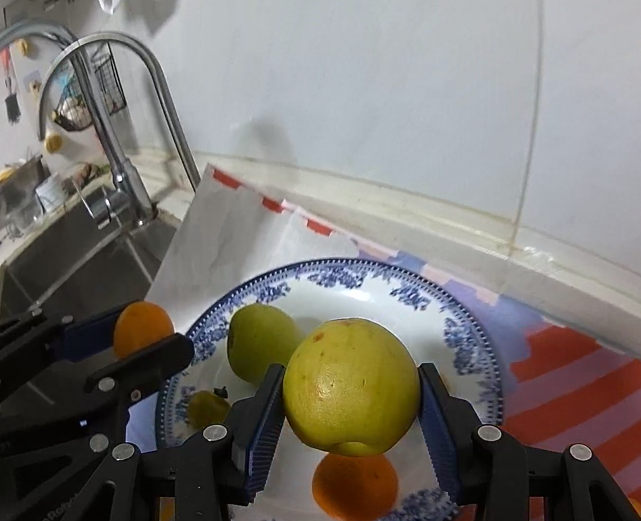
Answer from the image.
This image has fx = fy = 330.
- For the spot at pixel (466, 134) and the spot at pixel (98, 266), which is farther from the camera?
- The spot at pixel (98, 266)
- For the spot at pixel (369, 334) and the spot at pixel (135, 250), which is farther from the camera?
- The spot at pixel (135, 250)
- For the spot at pixel (498, 108) and the spot at pixel (89, 251), which is farther from the camera?
- The spot at pixel (89, 251)
- How far is the spot at pixel (342, 491) from where the picture was taken?
- 0.116 metres
- I need the actual distance from the spot at pixel (498, 108) to the spot at pixel (369, 334), not the on-screen one.
- 0.149 metres
